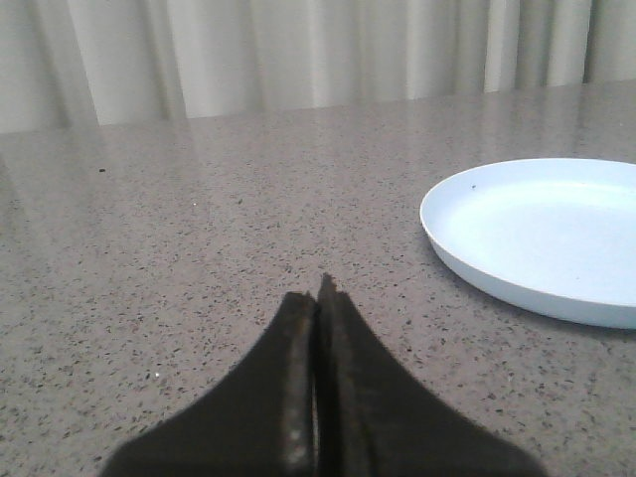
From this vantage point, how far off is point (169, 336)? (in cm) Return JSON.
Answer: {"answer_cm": 24.8}
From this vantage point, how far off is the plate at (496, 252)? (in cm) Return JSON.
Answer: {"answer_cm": 29.3}
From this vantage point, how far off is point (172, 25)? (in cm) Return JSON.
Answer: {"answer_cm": 65.7}
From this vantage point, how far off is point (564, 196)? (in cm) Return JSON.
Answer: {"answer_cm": 35.5}
